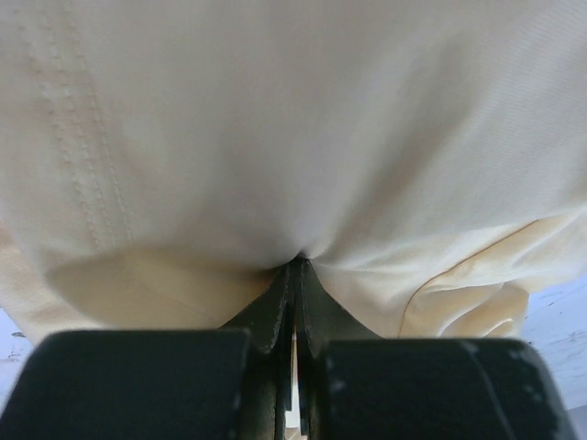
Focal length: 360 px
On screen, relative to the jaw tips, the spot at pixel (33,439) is lower.
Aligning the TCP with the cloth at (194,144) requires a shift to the left.
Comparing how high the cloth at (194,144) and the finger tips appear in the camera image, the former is higher.
